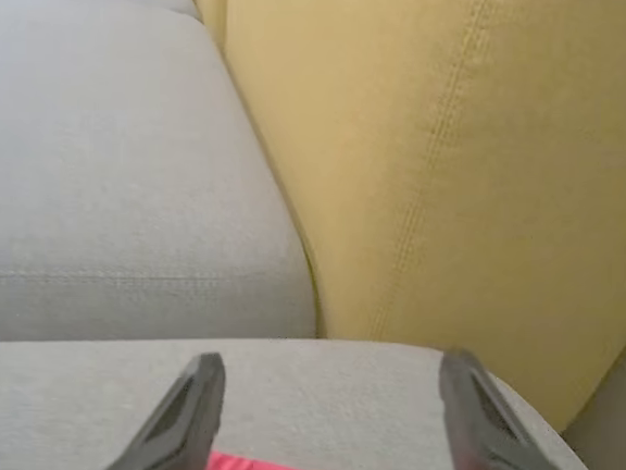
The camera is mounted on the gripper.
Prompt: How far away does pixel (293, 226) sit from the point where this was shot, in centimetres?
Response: It's roughly 55.0 centimetres from the lens.

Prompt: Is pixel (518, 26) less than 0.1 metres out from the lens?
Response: No

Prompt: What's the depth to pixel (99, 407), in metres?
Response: Somewhere near 0.250 metres.

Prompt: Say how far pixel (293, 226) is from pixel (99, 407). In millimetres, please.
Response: Approximately 325 millimetres.

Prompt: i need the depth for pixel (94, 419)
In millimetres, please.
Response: Around 241 millimetres.

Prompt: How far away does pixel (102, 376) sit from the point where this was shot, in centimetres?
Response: Pixel (102, 376) sits about 27.7 centimetres away.

